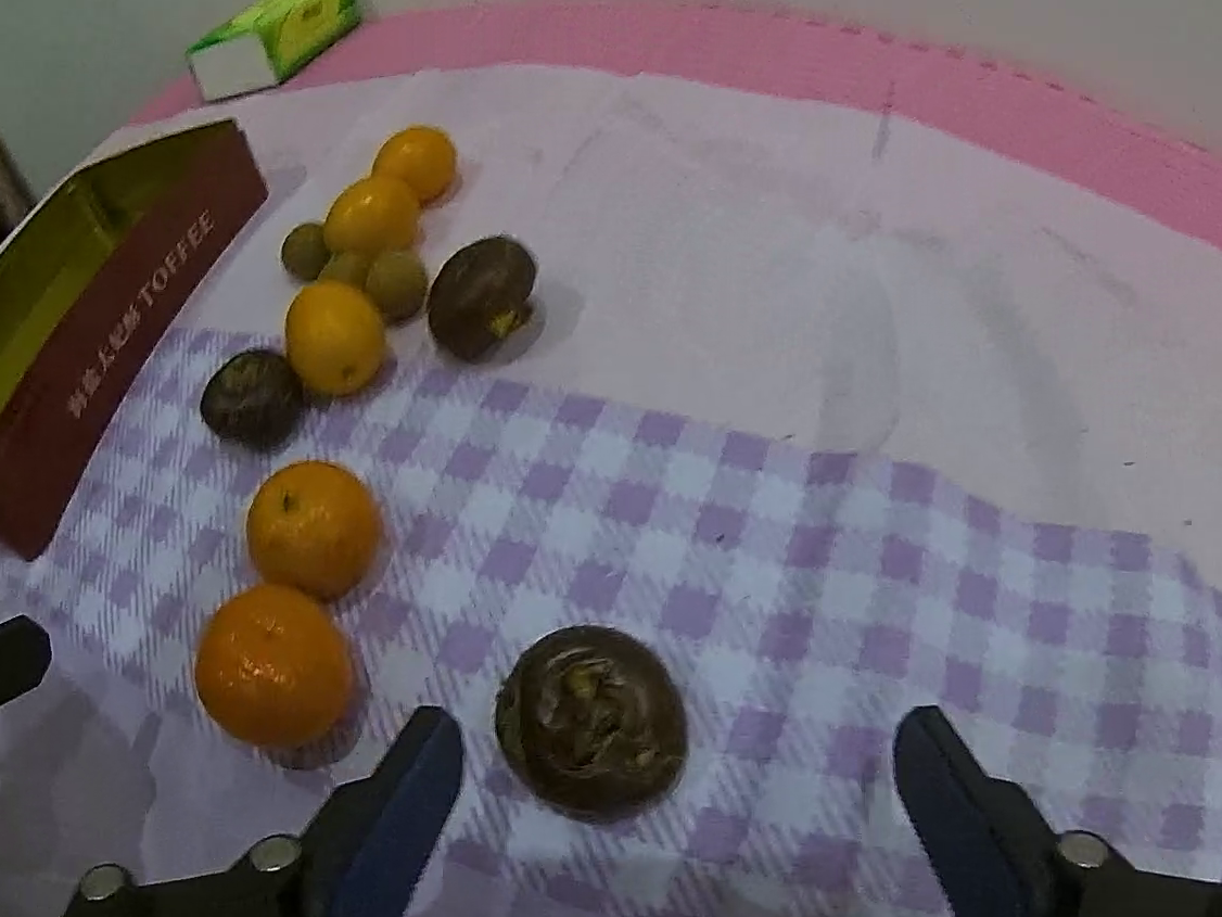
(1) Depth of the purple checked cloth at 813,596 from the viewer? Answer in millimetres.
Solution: It's about 169 millimetres away.
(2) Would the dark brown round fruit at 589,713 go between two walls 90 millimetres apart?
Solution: Yes.
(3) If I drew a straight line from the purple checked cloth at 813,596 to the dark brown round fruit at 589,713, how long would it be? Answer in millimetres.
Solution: approx 67 millimetres
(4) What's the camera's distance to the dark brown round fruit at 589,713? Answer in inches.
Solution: 5.2 inches or so.
